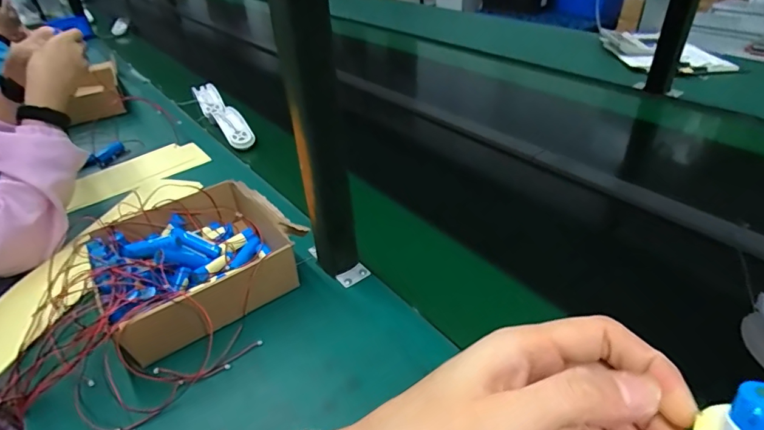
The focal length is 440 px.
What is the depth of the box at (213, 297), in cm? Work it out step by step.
Edge pixels: (119, 327), (309, 229)
Physical span ≈ 27.4 cm
Span in the image = √((309 − 119)² + (327 − 229)²) = 214 px
Distance from the camera = focal length × physical span ÷ span in the image = 440 × 27.4 ÷ 214 = 56.3 cm
